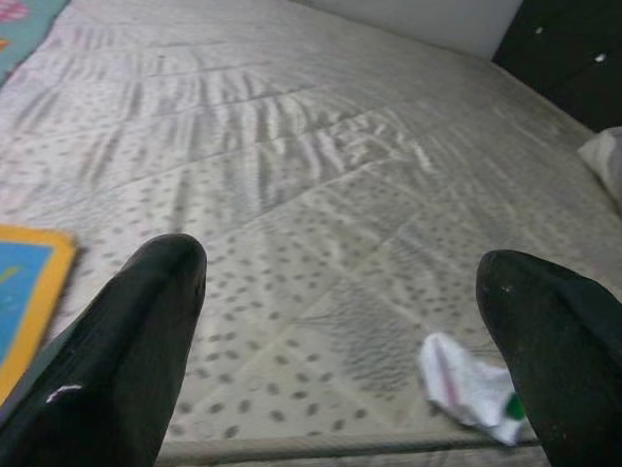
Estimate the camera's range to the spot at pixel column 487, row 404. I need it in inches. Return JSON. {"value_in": 10.6}
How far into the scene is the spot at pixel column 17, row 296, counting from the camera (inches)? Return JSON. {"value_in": 10.1}
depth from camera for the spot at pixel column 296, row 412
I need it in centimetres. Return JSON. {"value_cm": 25.6}
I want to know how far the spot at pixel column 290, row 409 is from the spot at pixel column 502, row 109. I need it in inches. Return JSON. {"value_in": 39.2}
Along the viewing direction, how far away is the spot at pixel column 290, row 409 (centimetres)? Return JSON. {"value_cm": 25.6}
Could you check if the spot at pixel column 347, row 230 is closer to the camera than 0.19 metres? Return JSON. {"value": false}
